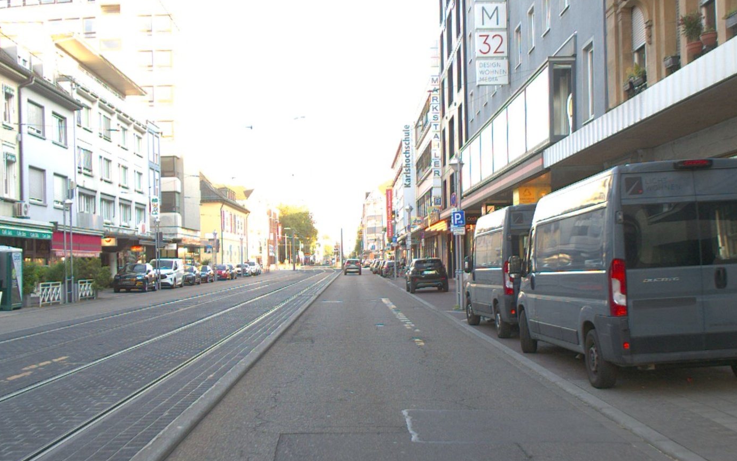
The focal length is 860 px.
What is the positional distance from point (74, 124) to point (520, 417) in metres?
47.5

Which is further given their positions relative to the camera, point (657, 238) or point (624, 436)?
point (657, 238)

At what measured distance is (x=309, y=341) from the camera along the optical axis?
641 inches

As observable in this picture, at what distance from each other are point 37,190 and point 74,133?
6732 mm

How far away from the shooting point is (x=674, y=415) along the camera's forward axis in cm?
818

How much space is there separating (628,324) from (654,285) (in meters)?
0.51

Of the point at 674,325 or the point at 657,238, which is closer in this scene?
the point at 674,325

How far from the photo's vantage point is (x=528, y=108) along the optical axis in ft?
105

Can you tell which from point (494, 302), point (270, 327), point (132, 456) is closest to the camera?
point (132, 456)

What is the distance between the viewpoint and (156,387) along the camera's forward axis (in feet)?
33.1

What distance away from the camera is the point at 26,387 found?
10.4 m

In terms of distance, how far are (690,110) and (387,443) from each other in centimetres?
909

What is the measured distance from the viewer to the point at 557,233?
1186 cm

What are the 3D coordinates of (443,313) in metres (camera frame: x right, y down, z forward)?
(2.17, 2.26, 24.77)

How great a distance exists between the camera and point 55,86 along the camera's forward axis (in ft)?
159

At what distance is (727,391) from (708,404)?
2.71 ft

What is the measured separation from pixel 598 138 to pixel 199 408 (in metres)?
11.4

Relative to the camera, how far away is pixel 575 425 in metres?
7.99

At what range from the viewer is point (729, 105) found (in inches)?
534

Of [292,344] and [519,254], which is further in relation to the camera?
[292,344]

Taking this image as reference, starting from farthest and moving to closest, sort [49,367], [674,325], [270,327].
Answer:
[270,327] > [49,367] > [674,325]

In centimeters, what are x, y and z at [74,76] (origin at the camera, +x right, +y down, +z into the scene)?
(-1750, -869, 5196)

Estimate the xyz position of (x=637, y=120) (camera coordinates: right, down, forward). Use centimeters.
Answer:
(464, -181, 1486)
